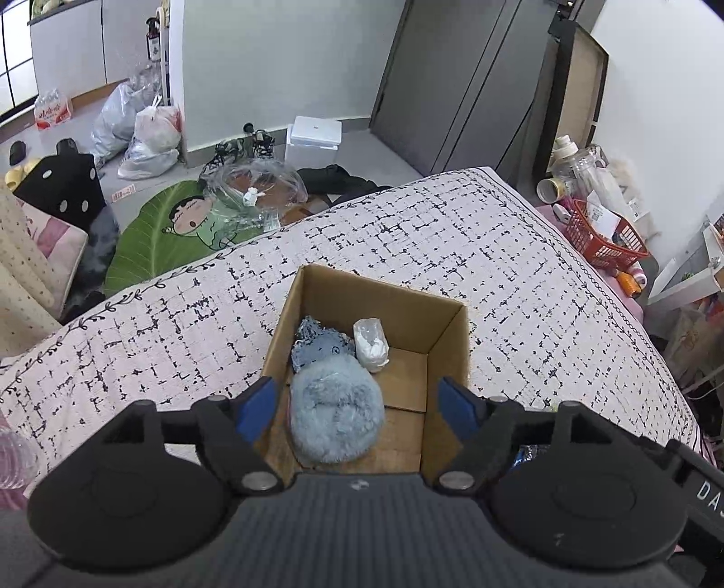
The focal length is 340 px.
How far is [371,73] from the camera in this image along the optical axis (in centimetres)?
122.5

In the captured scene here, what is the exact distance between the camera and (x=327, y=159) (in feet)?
3.752

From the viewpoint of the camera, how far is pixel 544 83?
51.8 cm

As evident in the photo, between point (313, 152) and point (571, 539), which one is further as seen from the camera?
point (313, 152)

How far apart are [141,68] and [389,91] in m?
1.083

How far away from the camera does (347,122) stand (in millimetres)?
1391

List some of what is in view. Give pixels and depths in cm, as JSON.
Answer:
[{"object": "patterned bed cover", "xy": [498, 244], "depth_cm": 47.8}, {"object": "fluffy pale-blue round plush", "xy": [337, 407], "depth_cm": 24.0}, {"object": "green cartoon mat", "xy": [181, 226], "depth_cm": 92.2}, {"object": "white box", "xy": [315, 140], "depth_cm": 109.9}, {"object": "dark door", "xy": [453, 82], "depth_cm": 104.2}, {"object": "red basket", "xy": [600, 243], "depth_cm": 49.7}]

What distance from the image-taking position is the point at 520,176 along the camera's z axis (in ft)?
2.160

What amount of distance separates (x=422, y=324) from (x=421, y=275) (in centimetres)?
12.1

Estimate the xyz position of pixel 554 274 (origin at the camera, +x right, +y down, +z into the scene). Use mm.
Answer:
(310, -44, 468)

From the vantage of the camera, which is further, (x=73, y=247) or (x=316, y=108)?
(x=316, y=108)

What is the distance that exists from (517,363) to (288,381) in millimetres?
266

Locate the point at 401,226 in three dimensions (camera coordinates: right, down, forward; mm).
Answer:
(59, -103, 451)

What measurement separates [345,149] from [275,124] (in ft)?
1.058

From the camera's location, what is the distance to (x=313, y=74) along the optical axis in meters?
1.093

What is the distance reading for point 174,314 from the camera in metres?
0.313

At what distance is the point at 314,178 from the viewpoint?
1.090 metres

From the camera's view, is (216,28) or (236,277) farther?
(216,28)
